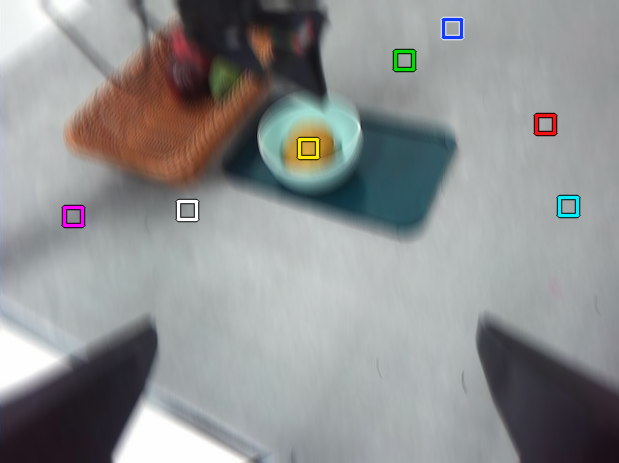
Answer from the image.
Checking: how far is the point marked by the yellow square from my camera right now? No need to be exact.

20 inches.

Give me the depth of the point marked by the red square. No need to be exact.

21 inches.

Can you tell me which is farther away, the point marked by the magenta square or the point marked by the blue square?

The point marked by the blue square.

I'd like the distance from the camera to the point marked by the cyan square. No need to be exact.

19 inches.

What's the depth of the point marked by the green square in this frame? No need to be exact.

26 inches.

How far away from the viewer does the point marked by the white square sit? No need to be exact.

21 inches.

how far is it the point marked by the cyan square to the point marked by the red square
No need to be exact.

5 inches.

